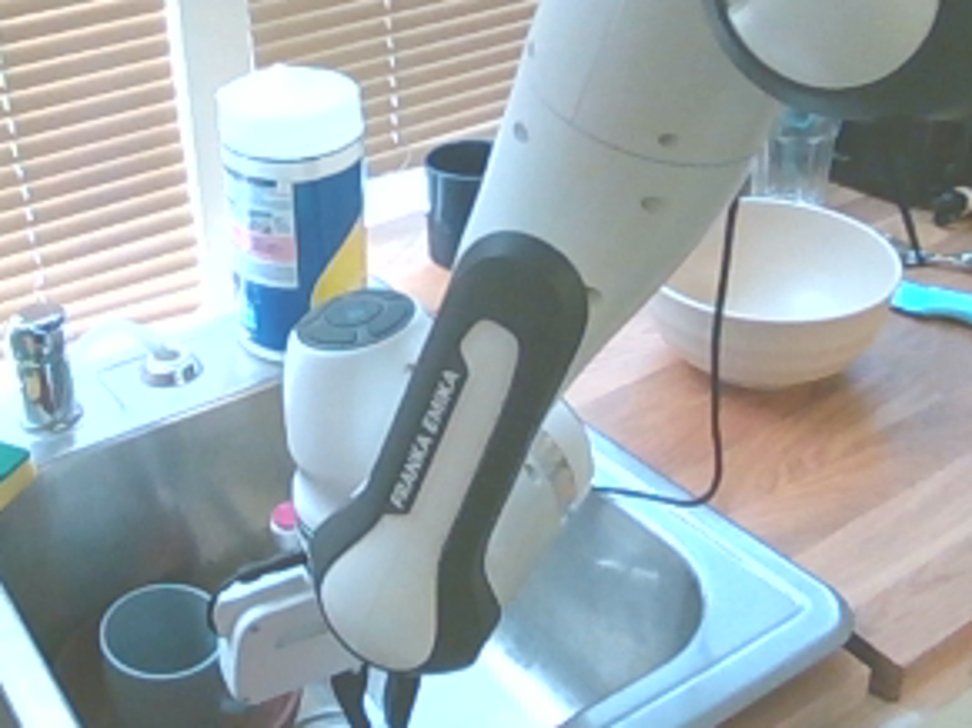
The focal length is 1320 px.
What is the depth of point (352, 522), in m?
0.637
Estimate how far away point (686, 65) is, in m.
0.512
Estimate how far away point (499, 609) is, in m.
0.636
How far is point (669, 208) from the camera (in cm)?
55.3
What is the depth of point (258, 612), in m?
0.782
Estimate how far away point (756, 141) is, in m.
0.546
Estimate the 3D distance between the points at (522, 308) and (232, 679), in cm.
37.2
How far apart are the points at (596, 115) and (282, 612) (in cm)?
40.5
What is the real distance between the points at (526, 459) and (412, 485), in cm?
5.6
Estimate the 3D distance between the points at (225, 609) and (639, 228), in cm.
38.6
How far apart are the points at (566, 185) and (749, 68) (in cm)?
8.9
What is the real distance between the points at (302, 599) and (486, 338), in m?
0.301
